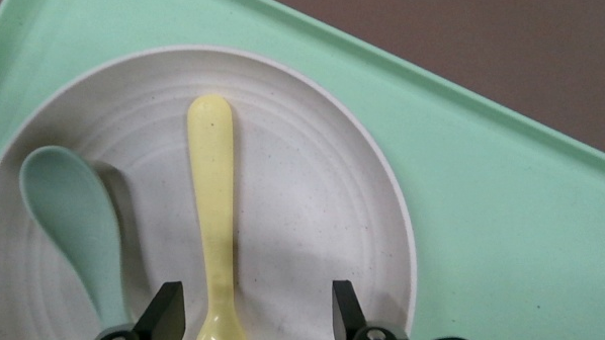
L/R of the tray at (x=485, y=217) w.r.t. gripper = right
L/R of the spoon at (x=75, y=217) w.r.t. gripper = left
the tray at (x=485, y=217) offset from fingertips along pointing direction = 2.9 cm
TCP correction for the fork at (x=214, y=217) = 2.2 cm left / 2.8 cm up
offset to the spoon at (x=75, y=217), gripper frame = 8.5 cm left / 3.0 cm up / 2.0 cm forward
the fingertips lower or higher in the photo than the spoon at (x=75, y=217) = lower
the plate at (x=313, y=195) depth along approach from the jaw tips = 3.2 cm
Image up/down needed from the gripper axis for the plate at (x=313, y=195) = up
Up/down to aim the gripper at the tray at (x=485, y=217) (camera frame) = up
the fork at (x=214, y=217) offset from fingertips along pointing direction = 2.7 cm
